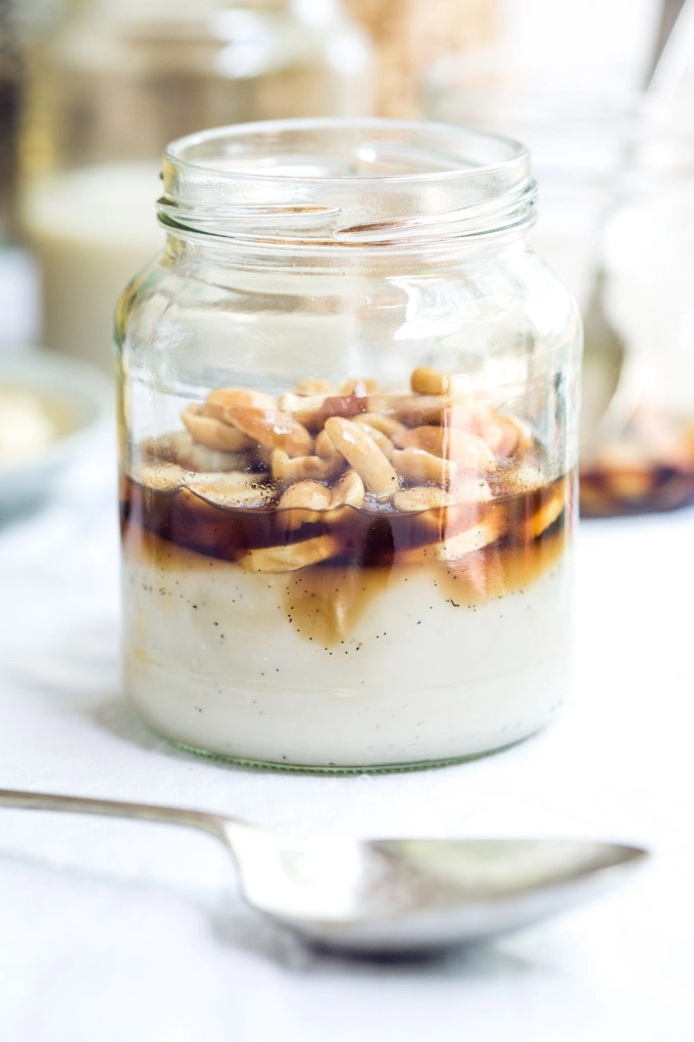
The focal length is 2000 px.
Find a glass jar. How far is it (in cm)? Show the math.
Location: (344, 448)
Edge pixels: (344, 125), (350, 766)
Size in the image = √((350 − 344)² + (766 − 125)²) = 641 px
Real size ≈ 10.3 cm
Depth = focal length × real size / size in the image = 2000 × 10.3 / 641 = 32.1 cm
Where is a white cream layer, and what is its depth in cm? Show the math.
Location: (352, 684)
Edge pixels: (127, 657), (567, 678)
Size in the image = √((567 − 127)² + (678 − 657)²) = 441 px
Real size ≈ 7.1 cm
Depth = focal length × real size / size in the image = 2000 × 7.1 / 441 = 32.2 cm
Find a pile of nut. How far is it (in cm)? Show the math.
Location: (348, 458)
Edge pixels: (139, 464), (535, 464)
Size in the image = 535 − 139 = 396 px
Real size ≈ 6.3 cm
Depth = focal length × real size / size in the image = 2000 × 6.3 / 396 = 31.8 cm
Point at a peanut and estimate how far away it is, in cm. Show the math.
Location: (290, 556)
Edge pixels: (241, 565), (339, 545)
Size in the image = √((339 − 241)² + (565 − 545)²) = 100 px
Real size ≈ 1.6 cm
Depth = focal length × real size / size in the image = 2000 × 1.6 / 100 = 32.0 cm
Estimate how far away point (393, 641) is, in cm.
31.8
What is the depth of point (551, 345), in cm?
33.2
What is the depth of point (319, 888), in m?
0.281
